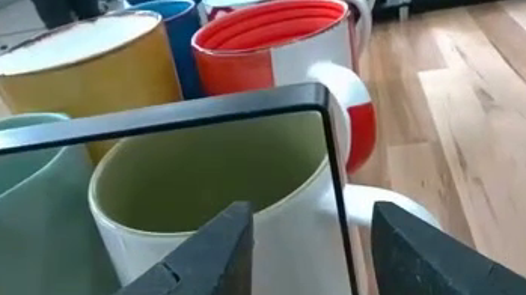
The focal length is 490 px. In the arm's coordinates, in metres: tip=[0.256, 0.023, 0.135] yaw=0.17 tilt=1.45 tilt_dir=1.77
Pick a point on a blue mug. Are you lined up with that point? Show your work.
Blue mug: pixel (186, 20)
Going straight down, the gripper lands: below the image
Offset right in the image ≈ -0.072 m
Offset up in the image ≈ 0.238 m
Image right, in the arm's axes = (cos(yaw), sin(yaw)) = (cos(0.17), sin(0.17)) = (0.986, 0.169)
Image up, in the arm's axes = (-sin(yaw), cos(yaw)) = (-0.169, 0.986)
Move = offset right × image right + offset up × image up = -0.072 × (0.986, 0.169) + 0.238 × (-0.169, 0.986) = (-0.111, 0.222) m
New position = tip + move = (0.256, 0.023) + (-0.111, 0.222) = (0.145, 0.245) m
Distance to move = √((-0.111)² + 0.222²) = 0.248 m
Lined up (within 0.02 m)? 0.248 ≥ 0.02, so no
